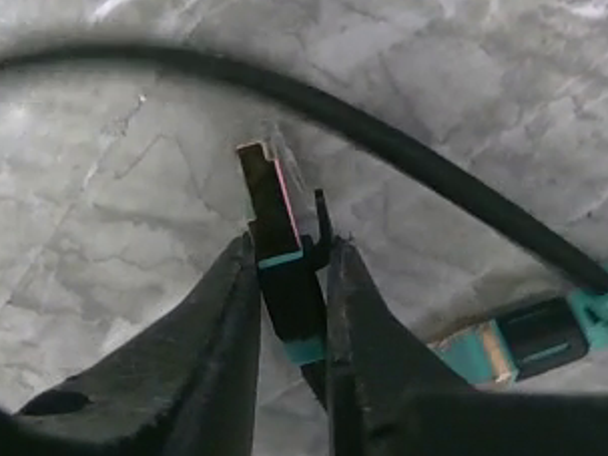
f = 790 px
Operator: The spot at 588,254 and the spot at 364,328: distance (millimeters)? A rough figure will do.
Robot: roughly 82 millimeters
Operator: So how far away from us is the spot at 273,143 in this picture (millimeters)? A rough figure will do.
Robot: roughly 143 millimeters
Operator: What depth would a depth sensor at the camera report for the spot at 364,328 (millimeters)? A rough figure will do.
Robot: roughly 100 millimeters
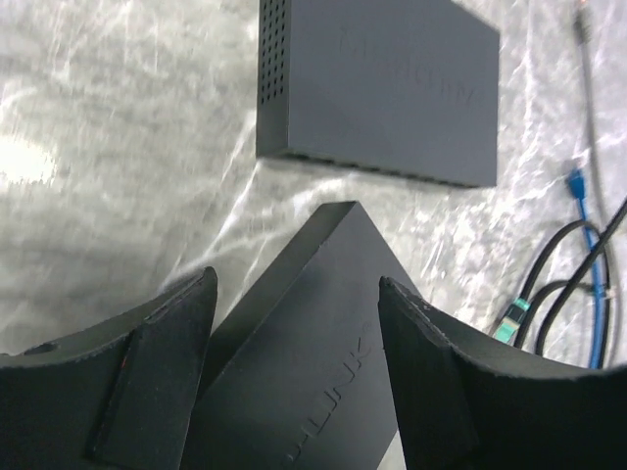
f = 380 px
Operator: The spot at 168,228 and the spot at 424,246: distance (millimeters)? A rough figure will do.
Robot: roughly 155 millimeters
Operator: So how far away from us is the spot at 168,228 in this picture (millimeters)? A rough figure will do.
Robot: roughly 144 millimeters
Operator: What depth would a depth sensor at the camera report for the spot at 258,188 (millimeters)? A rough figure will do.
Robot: roughly 166 millimeters
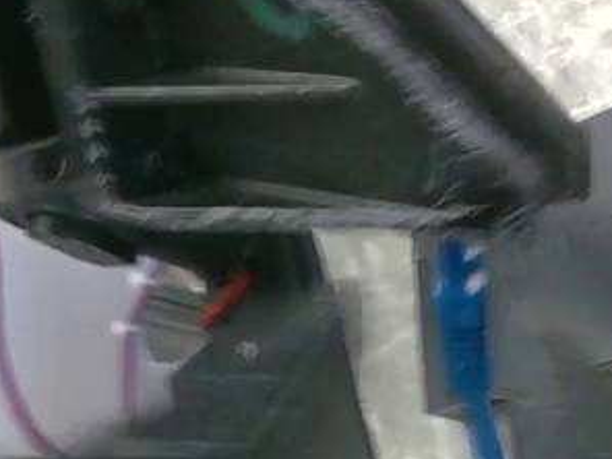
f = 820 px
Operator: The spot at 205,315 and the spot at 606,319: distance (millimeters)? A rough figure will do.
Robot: roughly 263 millimeters
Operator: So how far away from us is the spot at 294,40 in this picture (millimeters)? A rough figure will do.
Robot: roughly 139 millimeters
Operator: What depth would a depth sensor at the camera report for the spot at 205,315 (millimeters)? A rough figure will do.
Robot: roughly 486 millimeters
